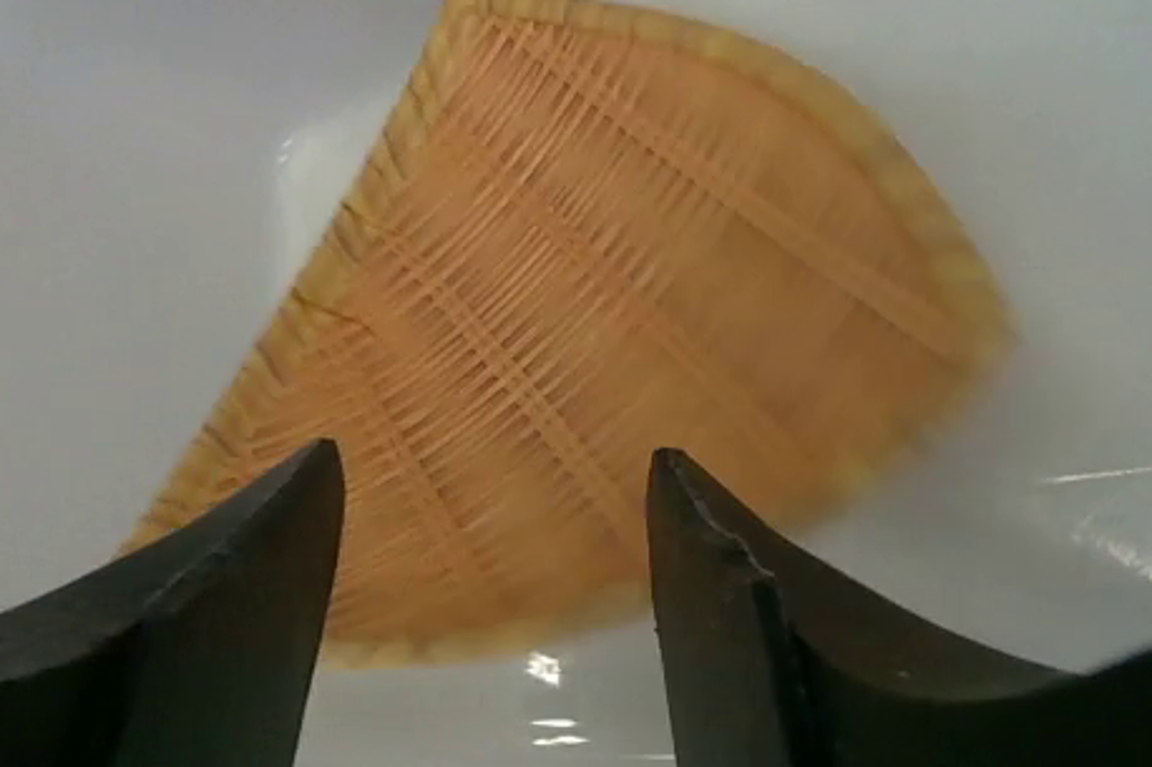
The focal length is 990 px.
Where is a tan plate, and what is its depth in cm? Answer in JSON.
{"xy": [620, 235], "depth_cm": 29.6}
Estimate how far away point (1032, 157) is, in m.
0.238
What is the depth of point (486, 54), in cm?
33.5
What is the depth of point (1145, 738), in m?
0.036
